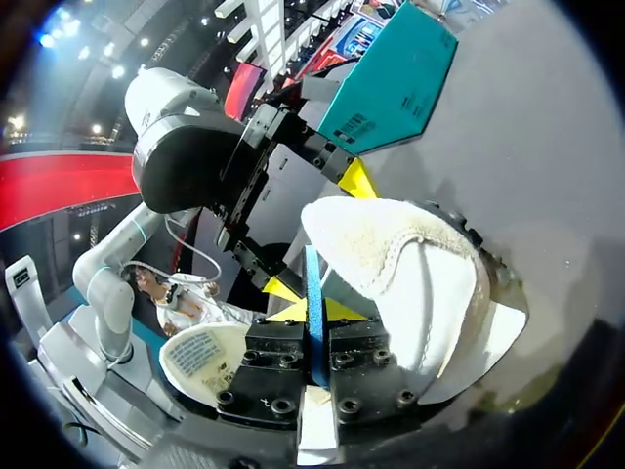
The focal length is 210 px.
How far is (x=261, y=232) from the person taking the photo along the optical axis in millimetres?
2562

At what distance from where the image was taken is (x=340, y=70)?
87.25 inches

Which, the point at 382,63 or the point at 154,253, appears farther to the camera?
the point at 154,253

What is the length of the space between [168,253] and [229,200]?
21.565ft

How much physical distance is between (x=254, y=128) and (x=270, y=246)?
258.0 centimetres

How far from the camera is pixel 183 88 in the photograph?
0.453 ft

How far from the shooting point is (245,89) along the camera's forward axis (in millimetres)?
5236

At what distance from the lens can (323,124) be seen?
1.567 ft

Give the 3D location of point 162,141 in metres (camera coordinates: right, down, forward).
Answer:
(-0.086, -0.047, 0.085)

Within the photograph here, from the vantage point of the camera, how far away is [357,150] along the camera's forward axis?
1.818 feet

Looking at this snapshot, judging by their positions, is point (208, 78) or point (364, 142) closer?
point (364, 142)

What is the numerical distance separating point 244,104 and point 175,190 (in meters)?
6.79

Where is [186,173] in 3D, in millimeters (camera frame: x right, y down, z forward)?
(-87, -34, 115)

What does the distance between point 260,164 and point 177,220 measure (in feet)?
1.97

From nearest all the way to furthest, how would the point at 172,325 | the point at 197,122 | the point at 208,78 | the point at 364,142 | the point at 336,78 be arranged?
the point at 197,122 < the point at 364,142 < the point at 172,325 < the point at 336,78 < the point at 208,78

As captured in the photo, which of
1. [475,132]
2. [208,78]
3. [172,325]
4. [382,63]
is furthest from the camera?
[208,78]

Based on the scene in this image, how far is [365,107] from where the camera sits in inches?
11.45

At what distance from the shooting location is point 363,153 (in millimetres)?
529

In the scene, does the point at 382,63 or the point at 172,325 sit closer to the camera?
the point at 382,63

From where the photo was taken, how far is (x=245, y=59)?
5011 mm

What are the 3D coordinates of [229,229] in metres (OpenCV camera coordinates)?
(-0.076, 0.003, 0.171)

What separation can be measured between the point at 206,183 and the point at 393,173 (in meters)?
0.27

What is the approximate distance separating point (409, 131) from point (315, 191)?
2.29m
